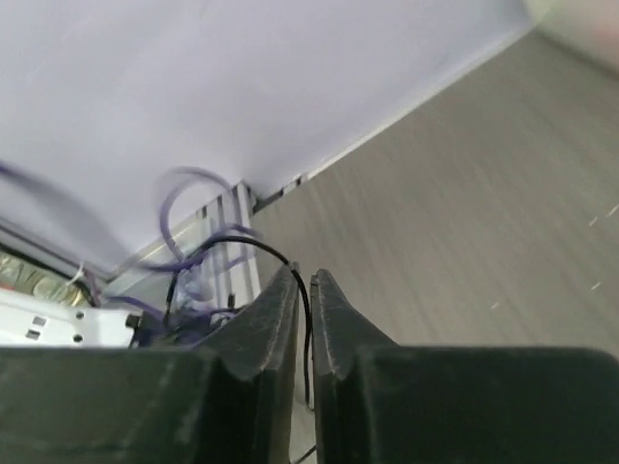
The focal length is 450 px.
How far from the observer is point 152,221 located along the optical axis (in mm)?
666

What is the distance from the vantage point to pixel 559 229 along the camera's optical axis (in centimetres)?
36.3

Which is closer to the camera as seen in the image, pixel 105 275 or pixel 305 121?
pixel 305 121

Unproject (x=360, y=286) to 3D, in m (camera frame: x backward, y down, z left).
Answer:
(-0.446, 0.053, -0.051)

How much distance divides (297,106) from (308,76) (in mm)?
42

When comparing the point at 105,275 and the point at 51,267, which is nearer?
the point at 51,267

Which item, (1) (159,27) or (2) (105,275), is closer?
(1) (159,27)

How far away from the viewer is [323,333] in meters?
0.091

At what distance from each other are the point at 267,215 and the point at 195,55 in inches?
8.24

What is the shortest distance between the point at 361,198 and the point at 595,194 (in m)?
0.226

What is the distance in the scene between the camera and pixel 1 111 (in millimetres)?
505

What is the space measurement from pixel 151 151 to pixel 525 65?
457 mm

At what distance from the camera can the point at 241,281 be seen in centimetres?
54.5

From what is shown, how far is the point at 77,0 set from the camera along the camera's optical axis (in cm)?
44.4

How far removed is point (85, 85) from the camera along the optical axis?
507 mm

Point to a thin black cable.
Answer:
[257,244]

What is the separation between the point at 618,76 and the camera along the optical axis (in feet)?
1.315

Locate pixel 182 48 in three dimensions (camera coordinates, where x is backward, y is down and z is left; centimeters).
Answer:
(-49.9, -20.5, 14.3)
